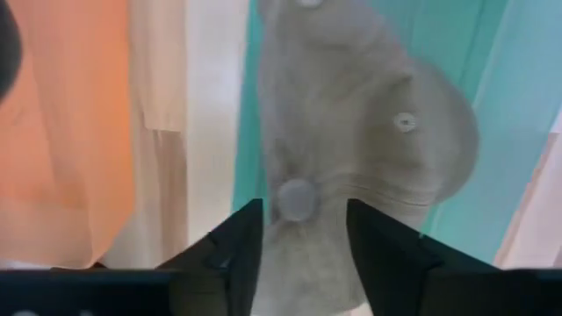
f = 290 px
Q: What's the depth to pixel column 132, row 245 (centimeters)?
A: about 28.7 cm
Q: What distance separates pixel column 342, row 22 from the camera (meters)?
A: about 0.103 m
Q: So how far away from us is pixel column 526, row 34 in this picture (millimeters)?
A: about 210 mm
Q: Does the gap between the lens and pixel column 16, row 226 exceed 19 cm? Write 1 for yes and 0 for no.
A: 1
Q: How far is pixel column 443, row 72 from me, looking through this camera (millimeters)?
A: about 221 mm
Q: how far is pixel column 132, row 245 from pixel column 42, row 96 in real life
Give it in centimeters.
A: about 15.8 cm
